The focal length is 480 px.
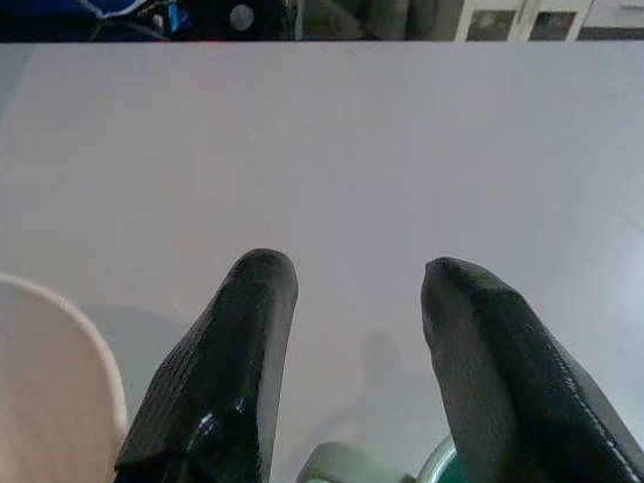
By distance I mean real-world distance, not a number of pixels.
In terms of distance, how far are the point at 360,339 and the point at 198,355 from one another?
0.187 meters

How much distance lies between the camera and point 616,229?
0.342 metres

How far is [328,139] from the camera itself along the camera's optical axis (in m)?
0.404

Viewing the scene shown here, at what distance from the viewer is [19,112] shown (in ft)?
1.331

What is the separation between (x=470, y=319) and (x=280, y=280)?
33 mm

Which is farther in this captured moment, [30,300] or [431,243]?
[431,243]

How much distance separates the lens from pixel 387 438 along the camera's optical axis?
0.209 m

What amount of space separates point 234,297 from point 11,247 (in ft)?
0.866

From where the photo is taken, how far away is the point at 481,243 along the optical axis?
0.317 metres

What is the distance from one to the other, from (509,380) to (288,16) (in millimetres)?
935

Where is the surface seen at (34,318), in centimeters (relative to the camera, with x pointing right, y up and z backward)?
(-10.1, -2.7, -16.5)

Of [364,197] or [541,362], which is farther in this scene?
[364,197]

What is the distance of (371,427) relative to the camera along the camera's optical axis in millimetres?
212

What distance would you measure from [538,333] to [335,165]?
0.313 m

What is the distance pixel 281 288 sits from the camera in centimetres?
8.4

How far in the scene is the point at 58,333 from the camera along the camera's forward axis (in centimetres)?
16.2

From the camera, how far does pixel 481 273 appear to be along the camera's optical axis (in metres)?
0.087

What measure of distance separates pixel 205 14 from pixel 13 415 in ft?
2.924

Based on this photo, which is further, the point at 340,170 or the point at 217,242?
the point at 340,170

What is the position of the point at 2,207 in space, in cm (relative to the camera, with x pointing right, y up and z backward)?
(-20.9, 2.2, -30.6)

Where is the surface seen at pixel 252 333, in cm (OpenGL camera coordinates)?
(-1.0, -1.3, -6.8)

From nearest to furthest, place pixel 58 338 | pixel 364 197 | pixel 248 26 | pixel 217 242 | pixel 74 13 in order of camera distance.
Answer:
pixel 58 338, pixel 217 242, pixel 364 197, pixel 74 13, pixel 248 26

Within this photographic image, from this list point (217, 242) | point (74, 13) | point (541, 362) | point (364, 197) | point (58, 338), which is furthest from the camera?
point (74, 13)
